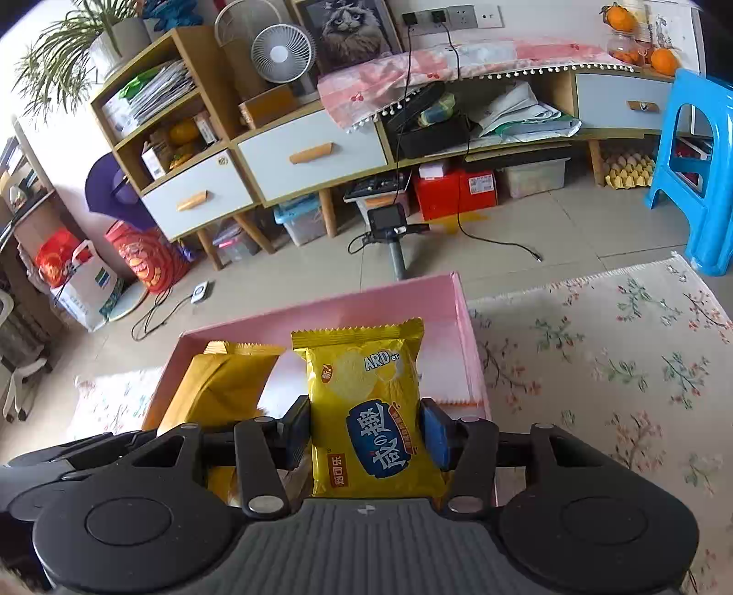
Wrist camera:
- Please determine how far apart the pink box @ x=394, y=298 and the spot at pixel x=282, y=371 are.
A) 5.3 cm
B) 11.1 cm
C) 2.6 cm
- B)
- What distance separates the spot at pixel x=119, y=209 from the camera?
A) 91.1 cm
B) 54.5 cm
- A)
- How far does the floral cloth @ x=596, y=348 lie from the point of view of this shot?
A) 39.0 cm
B) 20.2 cm
- B)
- Depth check: which is nearer the camera, the spot at pixel x=332, y=252 or the spot at pixel x=282, y=371?
A) the spot at pixel x=332, y=252
B) the spot at pixel x=282, y=371
- B)
- Camera-to-pink box @ x=394, y=298 range?
A) 39.0 cm
B) 96.8 cm
C) 61.4 cm
D) 24.7 cm
- D)
